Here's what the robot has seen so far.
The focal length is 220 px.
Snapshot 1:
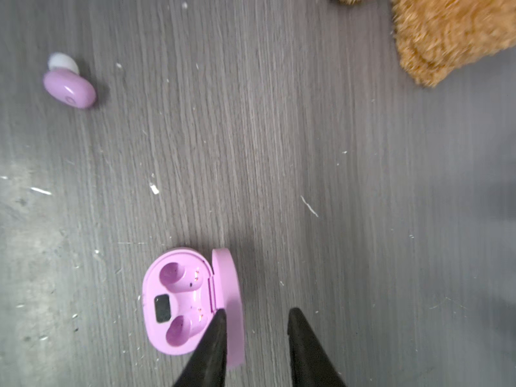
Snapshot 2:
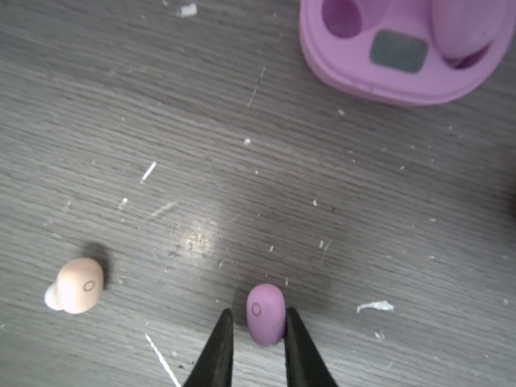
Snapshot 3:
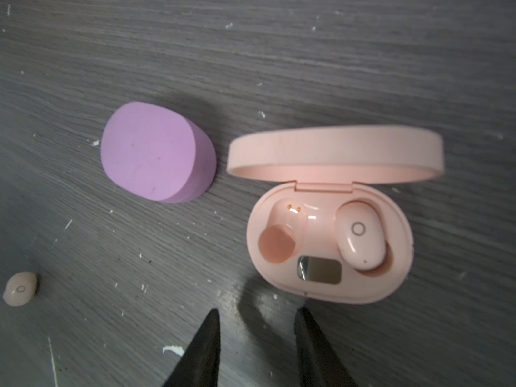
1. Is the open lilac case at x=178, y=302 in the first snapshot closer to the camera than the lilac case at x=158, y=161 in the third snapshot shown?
no
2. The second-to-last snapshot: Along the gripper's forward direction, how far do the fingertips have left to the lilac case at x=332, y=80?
around 1.3 cm
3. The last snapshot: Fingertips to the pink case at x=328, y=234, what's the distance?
around 4.8 cm
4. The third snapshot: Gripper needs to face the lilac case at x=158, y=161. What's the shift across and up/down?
4.4 cm left, then 5.7 cm up
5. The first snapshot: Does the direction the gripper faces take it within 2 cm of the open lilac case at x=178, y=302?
no
